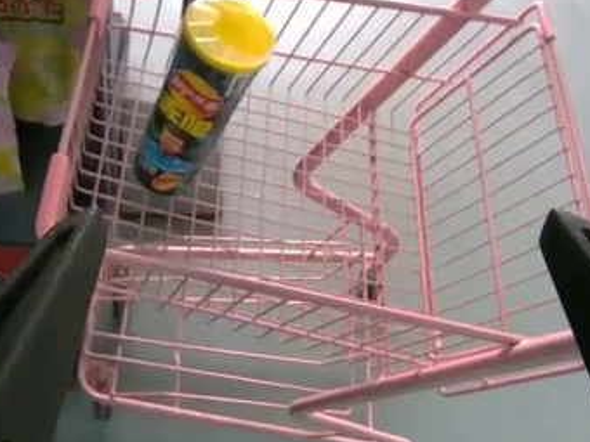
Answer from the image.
The real-world width of the yellow-lidded can is close to 61 mm.
The yellow-lidded can has a depth from the camera of 418 mm.
